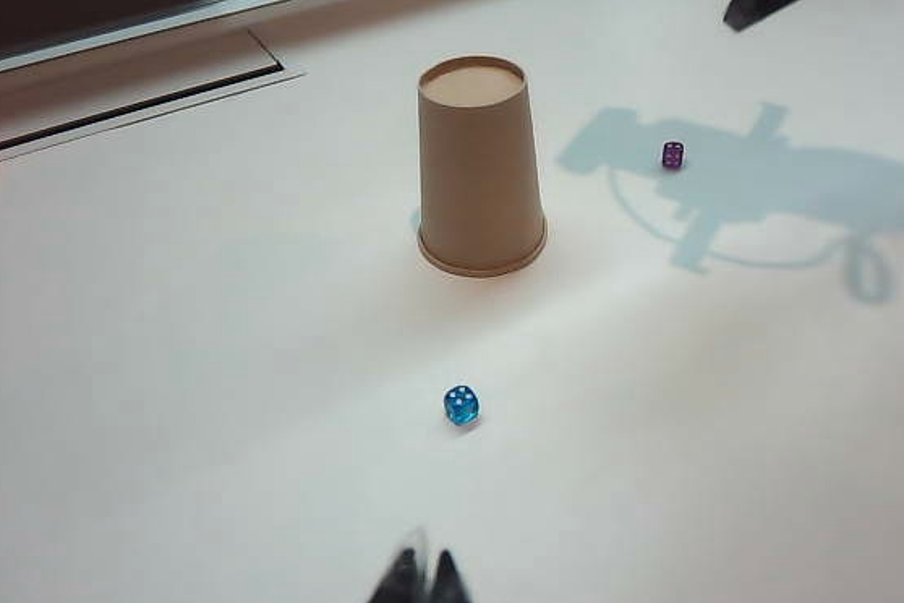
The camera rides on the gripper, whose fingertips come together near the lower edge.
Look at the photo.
<question>If we only count the gripper's forward direction, how far is the paper cup from the fingertips (centimetres)? Roughly is fine.</question>
<answer>27 centimetres</answer>
<question>Are your fingers closer to the dark purple die near (674, 153) or the light blue die near (460, 407)?</question>
<answer>The light blue die</answer>
